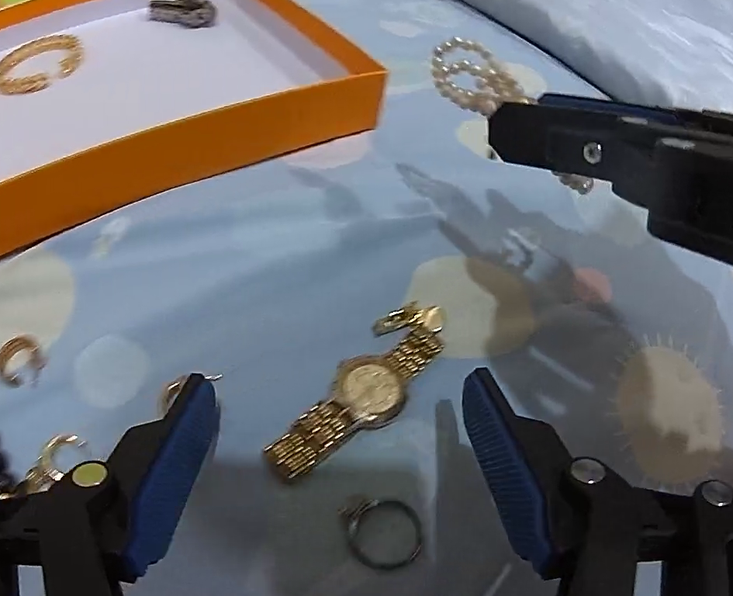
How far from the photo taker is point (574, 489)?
0.243 ft

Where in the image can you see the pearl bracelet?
(472, 84)

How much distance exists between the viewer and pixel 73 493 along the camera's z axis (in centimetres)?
6.5

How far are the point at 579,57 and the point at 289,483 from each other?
32.8 centimetres

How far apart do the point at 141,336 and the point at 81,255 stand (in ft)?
0.14

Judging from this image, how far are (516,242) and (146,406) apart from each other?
150 mm

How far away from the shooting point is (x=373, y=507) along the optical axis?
0.12 meters

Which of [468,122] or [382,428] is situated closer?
[382,428]

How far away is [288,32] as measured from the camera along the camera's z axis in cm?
24.2

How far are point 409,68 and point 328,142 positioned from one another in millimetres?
93

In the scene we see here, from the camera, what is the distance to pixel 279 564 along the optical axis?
0.366ft

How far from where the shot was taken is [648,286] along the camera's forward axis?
0.622ft

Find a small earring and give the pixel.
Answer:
[175, 389]

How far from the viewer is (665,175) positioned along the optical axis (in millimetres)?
70

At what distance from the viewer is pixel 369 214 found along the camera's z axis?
184mm

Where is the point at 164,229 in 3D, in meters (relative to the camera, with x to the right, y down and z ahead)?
(-0.073, -0.024, 0.162)

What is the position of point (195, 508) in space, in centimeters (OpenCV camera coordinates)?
(-4.5, 5.8, 11.6)

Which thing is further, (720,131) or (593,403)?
(593,403)
